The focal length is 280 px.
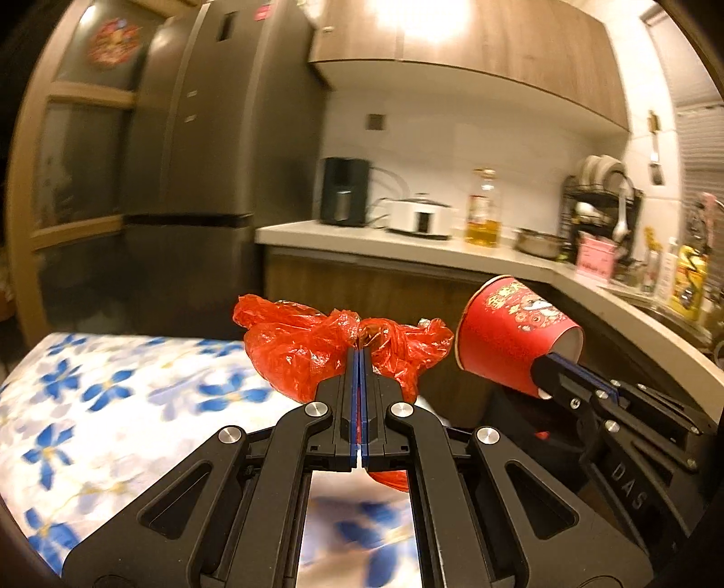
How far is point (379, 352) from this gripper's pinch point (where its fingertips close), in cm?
1.2

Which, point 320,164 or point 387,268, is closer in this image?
point 387,268

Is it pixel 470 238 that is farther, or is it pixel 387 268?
pixel 470 238

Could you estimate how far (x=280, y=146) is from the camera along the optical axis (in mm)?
891

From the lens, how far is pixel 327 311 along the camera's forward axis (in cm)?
92.5

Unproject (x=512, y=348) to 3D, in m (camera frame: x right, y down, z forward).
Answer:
(0.096, 0.038, 0.152)

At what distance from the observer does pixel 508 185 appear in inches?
46.51

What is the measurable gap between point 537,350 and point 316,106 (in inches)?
53.42

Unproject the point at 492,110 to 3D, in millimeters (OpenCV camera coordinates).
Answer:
(686, -915, 1079)

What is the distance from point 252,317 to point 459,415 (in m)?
1.044

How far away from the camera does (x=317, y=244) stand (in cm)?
85.2

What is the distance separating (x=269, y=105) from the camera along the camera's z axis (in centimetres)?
74.1

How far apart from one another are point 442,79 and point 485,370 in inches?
49.18

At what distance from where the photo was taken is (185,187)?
750mm

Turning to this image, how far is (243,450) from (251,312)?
4.23 inches

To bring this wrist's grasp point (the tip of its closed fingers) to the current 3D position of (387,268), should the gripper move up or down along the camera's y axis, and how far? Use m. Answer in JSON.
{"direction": "up", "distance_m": 0.095}

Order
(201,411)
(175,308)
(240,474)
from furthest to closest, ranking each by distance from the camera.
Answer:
(175,308) > (201,411) > (240,474)

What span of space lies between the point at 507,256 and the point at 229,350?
2.890ft

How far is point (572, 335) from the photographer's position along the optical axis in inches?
5.23

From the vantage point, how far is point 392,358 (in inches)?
5.49

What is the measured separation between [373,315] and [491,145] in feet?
3.441

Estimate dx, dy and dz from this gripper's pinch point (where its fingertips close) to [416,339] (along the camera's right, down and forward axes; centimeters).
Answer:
(3.5, -0.3, 3.2)

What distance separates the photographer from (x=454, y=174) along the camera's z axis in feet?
4.002

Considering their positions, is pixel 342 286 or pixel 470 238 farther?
pixel 470 238

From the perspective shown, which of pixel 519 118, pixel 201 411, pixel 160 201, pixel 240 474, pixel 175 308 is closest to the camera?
pixel 240 474

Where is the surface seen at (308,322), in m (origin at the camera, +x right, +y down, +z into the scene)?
(-0.028, 0.019, 0.150)

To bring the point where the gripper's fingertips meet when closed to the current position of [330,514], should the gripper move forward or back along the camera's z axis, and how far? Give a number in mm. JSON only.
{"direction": "forward", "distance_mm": 53}
